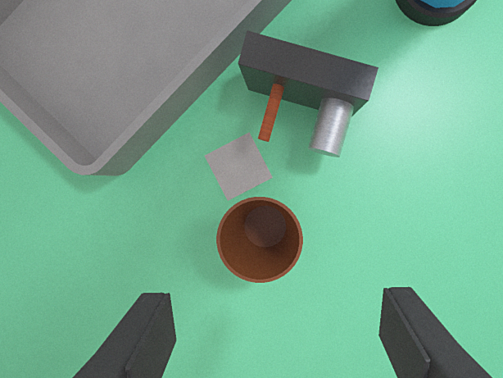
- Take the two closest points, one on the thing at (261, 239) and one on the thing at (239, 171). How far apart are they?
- 1.8 cm
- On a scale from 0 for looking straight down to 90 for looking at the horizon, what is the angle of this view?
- 6 deg
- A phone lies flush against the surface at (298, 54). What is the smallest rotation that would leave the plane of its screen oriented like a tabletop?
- 0 deg
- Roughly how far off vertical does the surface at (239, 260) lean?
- 8 deg
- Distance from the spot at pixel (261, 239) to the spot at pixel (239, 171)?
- 7.8 cm
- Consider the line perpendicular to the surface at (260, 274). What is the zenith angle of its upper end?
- 82 deg
